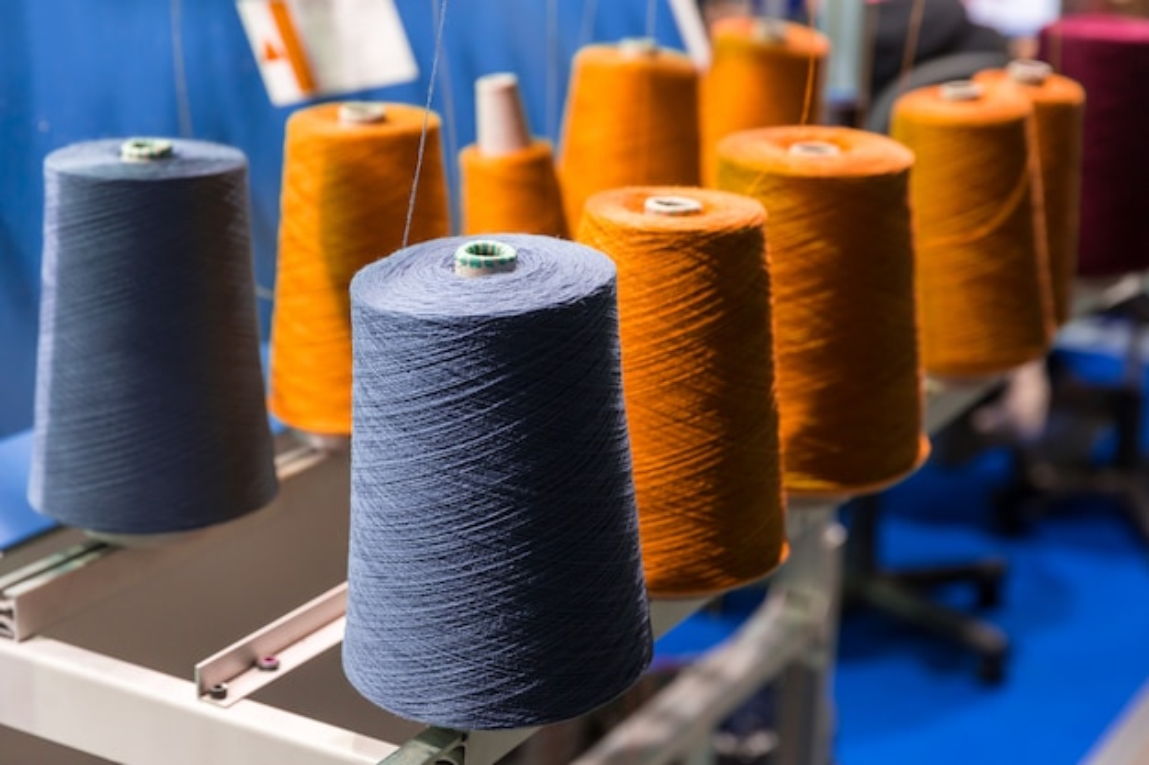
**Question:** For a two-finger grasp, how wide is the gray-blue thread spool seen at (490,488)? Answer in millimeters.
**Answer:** 113 mm.

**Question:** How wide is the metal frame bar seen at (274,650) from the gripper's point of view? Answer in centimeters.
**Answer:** 2.3 cm.

